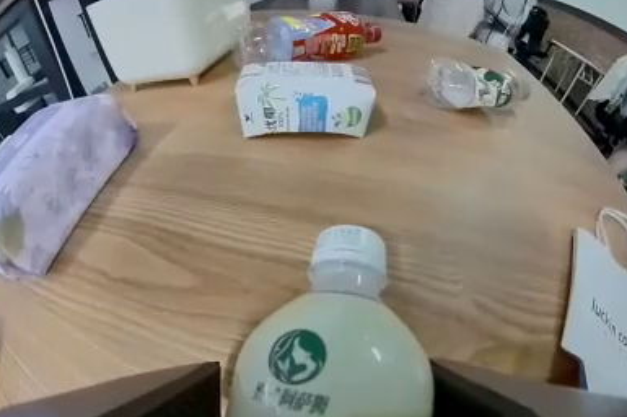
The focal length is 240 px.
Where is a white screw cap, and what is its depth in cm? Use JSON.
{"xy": [349, 251], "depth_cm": 9.8}
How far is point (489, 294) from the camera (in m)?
0.124
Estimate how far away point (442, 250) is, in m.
0.138
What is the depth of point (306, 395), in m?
0.069
